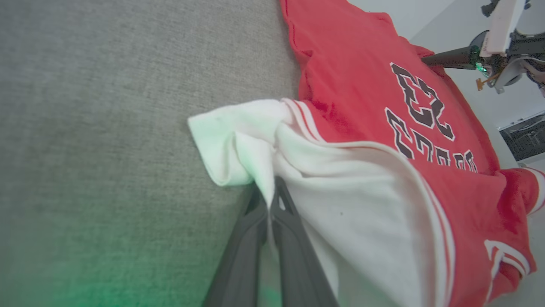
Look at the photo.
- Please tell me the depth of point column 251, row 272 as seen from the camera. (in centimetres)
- 5.9cm
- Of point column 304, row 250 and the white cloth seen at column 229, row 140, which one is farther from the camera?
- The white cloth seen at column 229, row 140
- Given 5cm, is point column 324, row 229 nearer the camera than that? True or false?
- False
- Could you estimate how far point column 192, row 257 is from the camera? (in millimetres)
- 79mm
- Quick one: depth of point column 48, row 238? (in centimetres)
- 6.3cm
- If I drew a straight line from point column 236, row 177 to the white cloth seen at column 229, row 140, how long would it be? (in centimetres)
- 1.7cm
